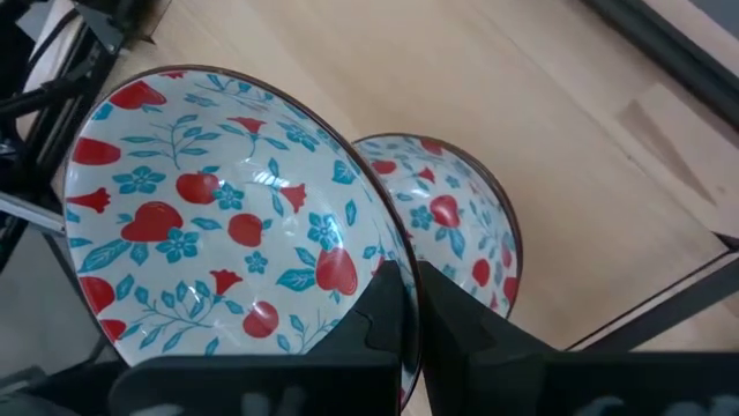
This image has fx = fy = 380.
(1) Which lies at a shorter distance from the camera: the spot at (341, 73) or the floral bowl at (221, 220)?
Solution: floral bowl at (221, 220)
